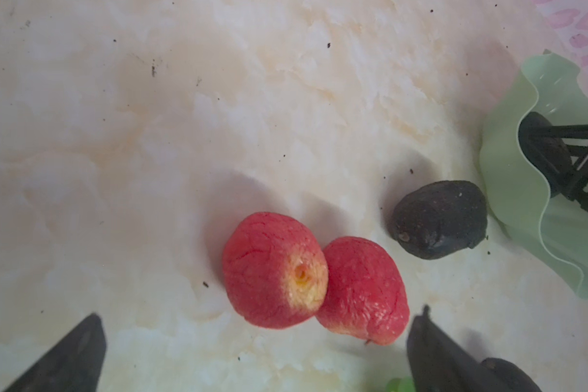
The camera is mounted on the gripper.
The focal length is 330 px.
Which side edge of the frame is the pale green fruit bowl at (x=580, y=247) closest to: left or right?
Right.
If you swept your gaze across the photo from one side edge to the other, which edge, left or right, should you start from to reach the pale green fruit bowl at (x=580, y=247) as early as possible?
Right.
